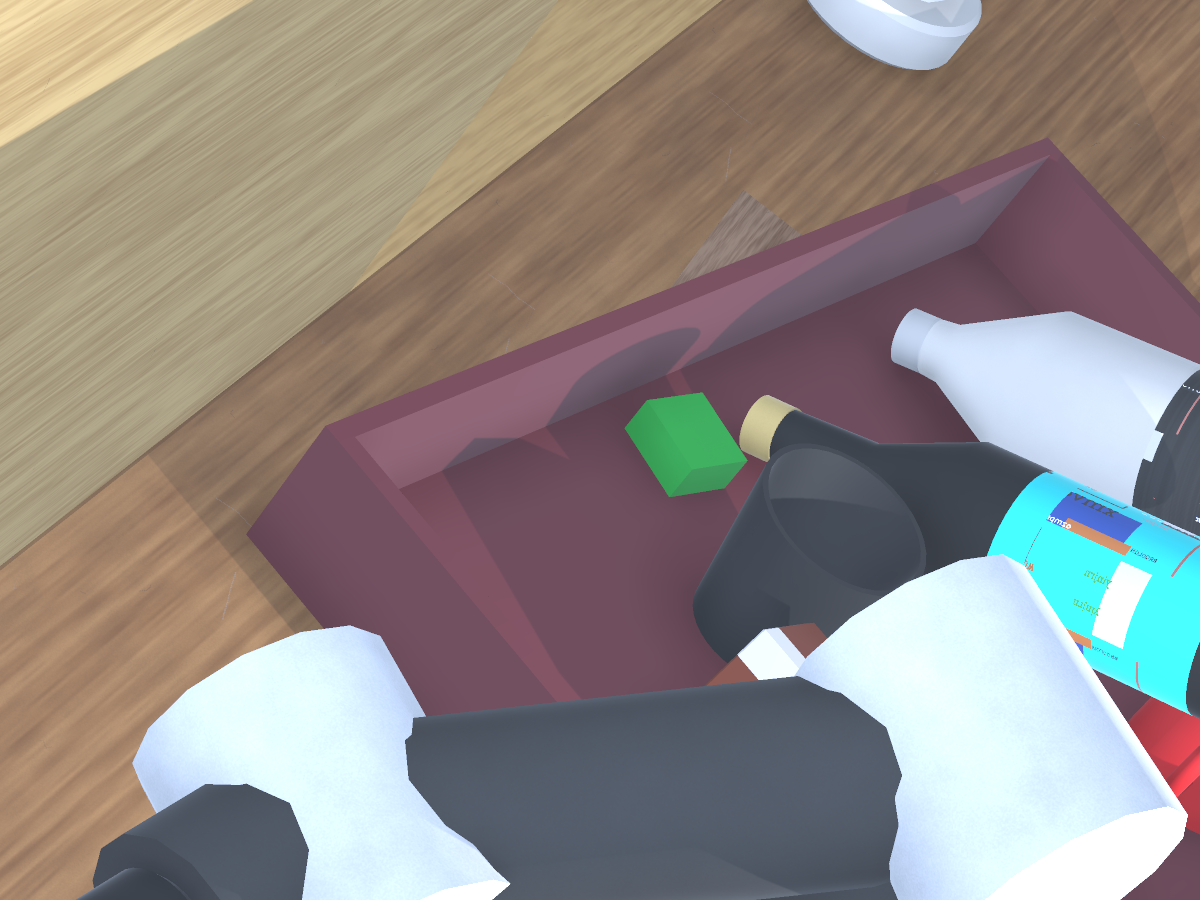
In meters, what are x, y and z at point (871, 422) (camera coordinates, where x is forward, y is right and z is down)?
(2.048, 0.137, -0.014)

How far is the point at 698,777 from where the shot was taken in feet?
4.18

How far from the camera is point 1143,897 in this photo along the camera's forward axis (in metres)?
1.91

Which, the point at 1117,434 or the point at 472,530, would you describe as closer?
the point at 472,530

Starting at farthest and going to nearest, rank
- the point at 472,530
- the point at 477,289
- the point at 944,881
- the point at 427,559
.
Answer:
the point at 477,289
the point at 472,530
the point at 427,559
the point at 944,881

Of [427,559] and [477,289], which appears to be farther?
[477,289]

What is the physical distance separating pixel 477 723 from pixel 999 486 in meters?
0.63

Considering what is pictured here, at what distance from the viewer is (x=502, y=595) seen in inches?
71.52

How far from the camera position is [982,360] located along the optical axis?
80.22 inches

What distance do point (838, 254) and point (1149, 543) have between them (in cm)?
26.0

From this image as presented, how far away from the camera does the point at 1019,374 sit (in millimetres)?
2016

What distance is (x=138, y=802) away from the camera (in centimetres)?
162.6

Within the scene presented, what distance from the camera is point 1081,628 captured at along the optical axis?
1856 mm

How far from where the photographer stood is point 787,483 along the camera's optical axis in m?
1.87

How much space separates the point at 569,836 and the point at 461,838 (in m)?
0.03

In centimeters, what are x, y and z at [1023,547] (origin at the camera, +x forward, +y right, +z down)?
(186.6, 19.4, 4.5)

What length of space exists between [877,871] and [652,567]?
0.61m
